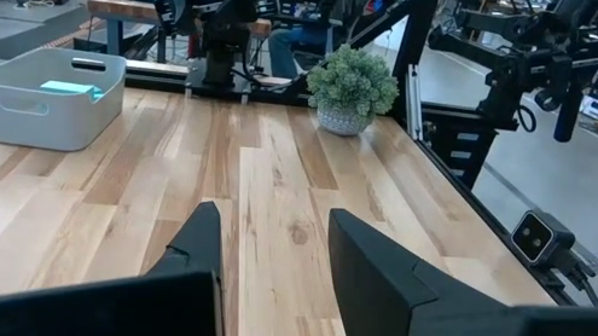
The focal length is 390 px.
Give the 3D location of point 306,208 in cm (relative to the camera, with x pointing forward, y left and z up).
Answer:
(47.9, -0.8, -4.9)

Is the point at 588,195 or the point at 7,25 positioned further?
the point at 7,25

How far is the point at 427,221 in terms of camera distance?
501 millimetres

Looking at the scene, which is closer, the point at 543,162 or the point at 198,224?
the point at 198,224

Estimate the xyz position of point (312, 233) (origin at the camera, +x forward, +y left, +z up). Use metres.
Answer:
(0.437, -0.014, -0.073)

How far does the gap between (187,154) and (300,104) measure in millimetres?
320

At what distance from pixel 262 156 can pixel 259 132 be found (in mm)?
89

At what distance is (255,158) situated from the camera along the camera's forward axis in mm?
566

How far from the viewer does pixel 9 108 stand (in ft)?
1.470

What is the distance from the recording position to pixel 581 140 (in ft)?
13.011

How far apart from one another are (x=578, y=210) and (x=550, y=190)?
0.243m

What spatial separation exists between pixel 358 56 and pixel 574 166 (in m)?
3.465

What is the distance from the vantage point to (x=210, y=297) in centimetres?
4.1

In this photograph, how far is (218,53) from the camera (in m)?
0.727

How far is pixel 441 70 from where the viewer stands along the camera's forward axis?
13.244 feet

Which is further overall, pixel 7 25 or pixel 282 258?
pixel 7 25

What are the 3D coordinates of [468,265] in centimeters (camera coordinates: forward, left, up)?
(43.9, -18.3, -10.6)

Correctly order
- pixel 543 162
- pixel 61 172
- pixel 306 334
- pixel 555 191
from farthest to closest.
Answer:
pixel 543 162 > pixel 555 191 > pixel 61 172 > pixel 306 334

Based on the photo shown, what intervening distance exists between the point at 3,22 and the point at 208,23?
13.519ft

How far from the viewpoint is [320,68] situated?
2.185ft

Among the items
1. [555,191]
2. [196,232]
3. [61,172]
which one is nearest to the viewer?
[196,232]

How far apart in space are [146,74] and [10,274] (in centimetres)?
53.5

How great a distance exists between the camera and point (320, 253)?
0.411 m
